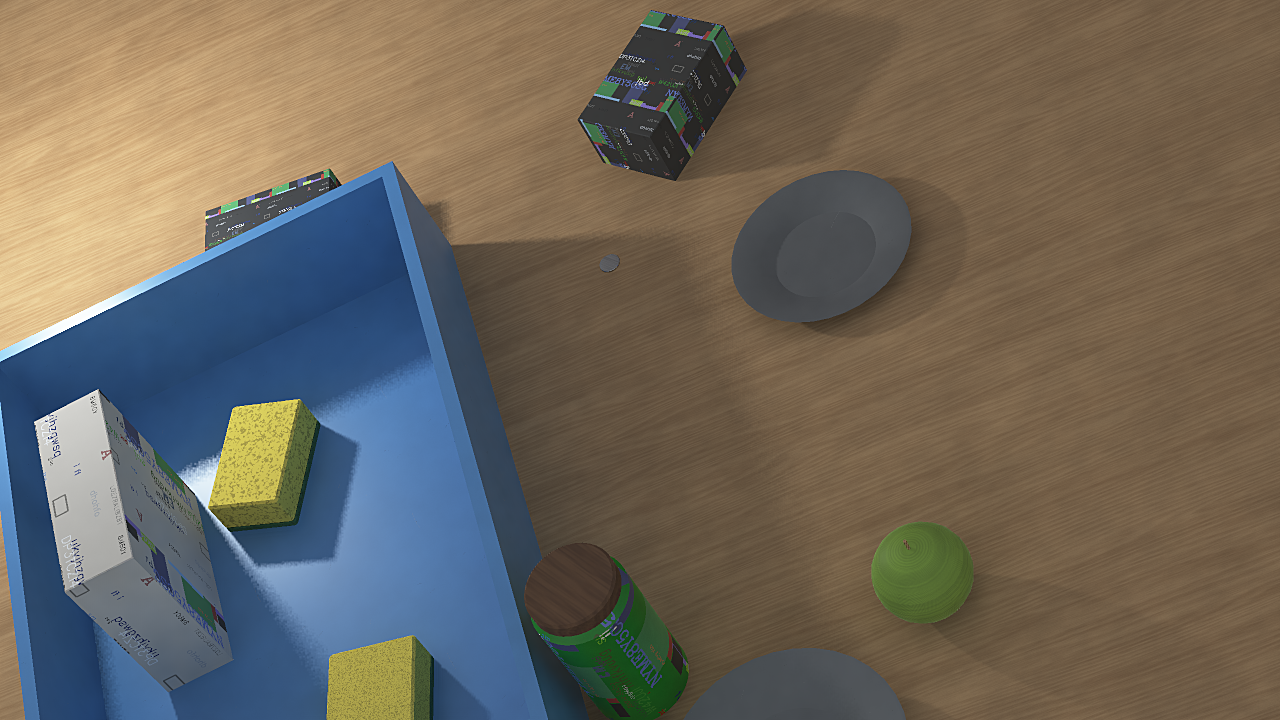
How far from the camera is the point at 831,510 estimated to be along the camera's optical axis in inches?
82.24

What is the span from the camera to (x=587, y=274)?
2.326 m

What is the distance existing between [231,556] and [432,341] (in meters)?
0.274

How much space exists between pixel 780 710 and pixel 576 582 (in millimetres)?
183

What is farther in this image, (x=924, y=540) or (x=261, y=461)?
(x=261, y=461)

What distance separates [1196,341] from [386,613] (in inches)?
26.45

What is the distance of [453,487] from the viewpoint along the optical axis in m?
2.240

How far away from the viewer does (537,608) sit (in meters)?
1.950

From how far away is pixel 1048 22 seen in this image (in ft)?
7.533

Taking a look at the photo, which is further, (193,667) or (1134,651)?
(193,667)

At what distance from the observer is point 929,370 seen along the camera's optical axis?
213.1 cm

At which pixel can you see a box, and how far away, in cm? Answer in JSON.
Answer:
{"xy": [131, 542], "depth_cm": 211.4}

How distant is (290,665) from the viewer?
219.5 centimetres

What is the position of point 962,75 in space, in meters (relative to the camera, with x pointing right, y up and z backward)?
(0.271, 0.239, -2.298)

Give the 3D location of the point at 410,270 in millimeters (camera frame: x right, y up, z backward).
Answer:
(-188, 73, -2235)

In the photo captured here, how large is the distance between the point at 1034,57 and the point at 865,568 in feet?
1.629

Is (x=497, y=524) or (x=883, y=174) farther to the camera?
(x=883, y=174)

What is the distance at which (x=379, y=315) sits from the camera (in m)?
2.386
